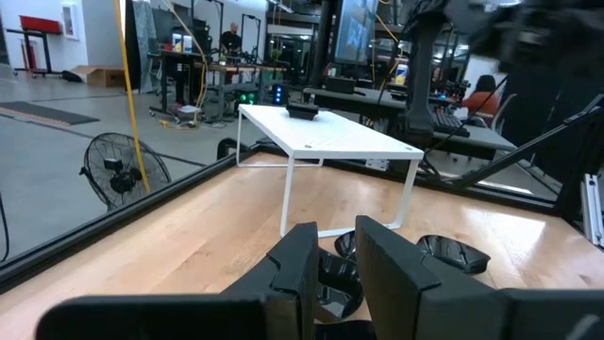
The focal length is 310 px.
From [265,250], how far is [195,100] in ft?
13.27

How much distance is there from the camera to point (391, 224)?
516mm

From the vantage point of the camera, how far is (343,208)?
0.56m

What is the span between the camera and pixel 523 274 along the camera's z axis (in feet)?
1.43

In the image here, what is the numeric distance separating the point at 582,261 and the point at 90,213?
230.1cm

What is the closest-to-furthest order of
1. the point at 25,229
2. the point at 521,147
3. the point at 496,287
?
the point at 496,287 → the point at 521,147 → the point at 25,229

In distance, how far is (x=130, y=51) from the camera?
469.8 cm

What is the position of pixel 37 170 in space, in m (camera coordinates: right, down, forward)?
(-2.089, -0.022, 2.361)

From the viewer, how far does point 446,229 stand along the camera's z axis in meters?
0.54

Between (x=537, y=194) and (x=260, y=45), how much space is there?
4310mm

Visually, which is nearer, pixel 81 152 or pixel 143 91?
pixel 81 152

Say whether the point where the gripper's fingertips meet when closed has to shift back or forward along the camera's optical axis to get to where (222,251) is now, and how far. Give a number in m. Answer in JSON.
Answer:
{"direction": "forward", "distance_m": 0.283}

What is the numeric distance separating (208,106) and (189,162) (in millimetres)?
1822

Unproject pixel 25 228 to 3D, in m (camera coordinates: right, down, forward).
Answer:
(-1.571, 0.308, 1.699)

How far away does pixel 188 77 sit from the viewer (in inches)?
148.57

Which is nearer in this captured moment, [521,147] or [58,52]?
[521,147]

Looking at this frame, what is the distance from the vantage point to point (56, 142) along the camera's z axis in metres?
2.95

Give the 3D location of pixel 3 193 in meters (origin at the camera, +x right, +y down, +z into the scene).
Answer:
(-1.989, 0.131, 1.999)

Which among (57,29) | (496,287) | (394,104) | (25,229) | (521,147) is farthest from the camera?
(57,29)

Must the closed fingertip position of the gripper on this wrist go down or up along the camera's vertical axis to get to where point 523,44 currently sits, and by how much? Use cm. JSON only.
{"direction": "up", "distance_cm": 16.1}

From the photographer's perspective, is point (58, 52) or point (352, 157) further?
point (58, 52)

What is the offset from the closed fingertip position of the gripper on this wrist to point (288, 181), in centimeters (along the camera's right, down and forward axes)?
(-3.1, -0.8, 28.1)

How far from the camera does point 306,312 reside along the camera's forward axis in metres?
0.07

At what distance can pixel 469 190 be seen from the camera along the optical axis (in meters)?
0.70

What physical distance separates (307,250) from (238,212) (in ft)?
1.42

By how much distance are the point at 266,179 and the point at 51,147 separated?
3.16 m

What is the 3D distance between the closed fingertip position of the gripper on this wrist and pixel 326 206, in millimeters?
451
